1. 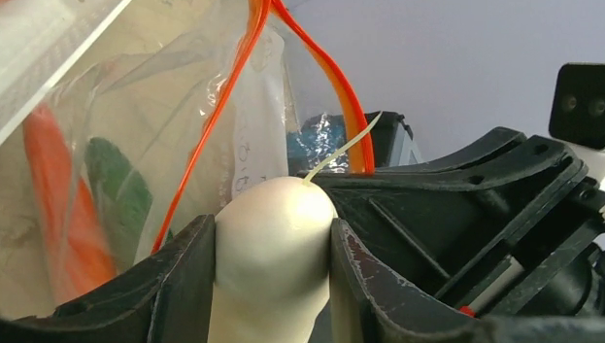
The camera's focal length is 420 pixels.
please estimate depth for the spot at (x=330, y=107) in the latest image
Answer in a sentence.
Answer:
The z-distance from the camera to the spot at (x=330, y=107) in the latest image is 30.6 inches.
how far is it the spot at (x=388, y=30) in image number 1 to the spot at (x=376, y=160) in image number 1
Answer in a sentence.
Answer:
The straight-line distance between the spot at (x=388, y=30) in image number 1 and the spot at (x=376, y=160) in image number 1 is 13.2 inches.
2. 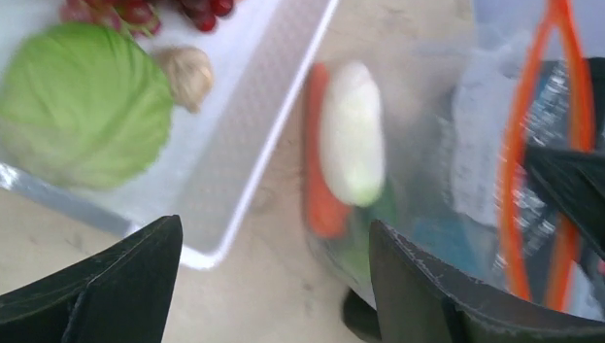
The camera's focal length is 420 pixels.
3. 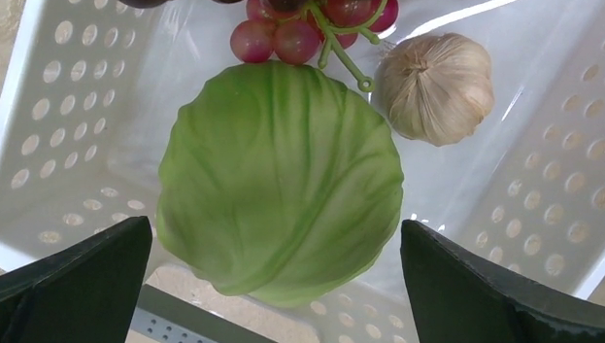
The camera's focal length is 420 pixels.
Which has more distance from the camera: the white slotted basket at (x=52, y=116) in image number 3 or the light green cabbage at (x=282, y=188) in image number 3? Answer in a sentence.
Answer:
Seen from the camera, of the light green cabbage at (x=282, y=188) in image number 3 and the white slotted basket at (x=52, y=116) in image number 3 the further one is the white slotted basket.
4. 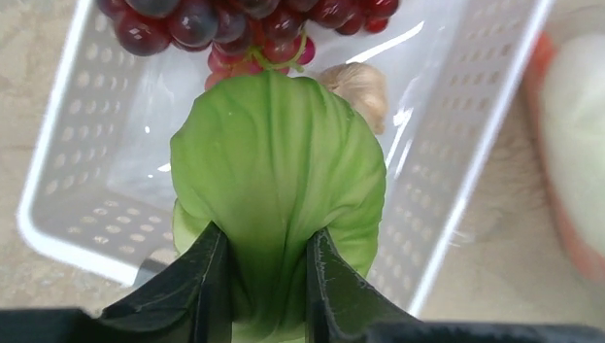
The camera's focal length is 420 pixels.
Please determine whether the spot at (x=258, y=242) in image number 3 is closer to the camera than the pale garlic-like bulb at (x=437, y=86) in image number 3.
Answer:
yes
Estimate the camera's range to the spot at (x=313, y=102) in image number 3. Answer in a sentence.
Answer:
The z-distance from the camera to the spot at (x=313, y=102) in image number 3 is 5.6 inches.
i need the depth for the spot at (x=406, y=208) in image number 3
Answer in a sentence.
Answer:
The camera depth at the spot at (x=406, y=208) in image number 3 is 8.9 inches.
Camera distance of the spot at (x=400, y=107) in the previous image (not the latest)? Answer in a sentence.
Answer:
In camera coordinates, the spot at (x=400, y=107) in the previous image (not the latest) has a depth of 7.1 inches.
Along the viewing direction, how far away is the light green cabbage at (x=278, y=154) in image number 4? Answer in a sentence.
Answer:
The distance from the camera to the light green cabbage at (x=278, y=154) in image number 4 comes out to 4.9 inches.
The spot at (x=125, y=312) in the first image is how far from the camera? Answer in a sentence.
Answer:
The distance from the camera to the spot at (x=125, y=312) in the first image comes out to 2.7 inches.
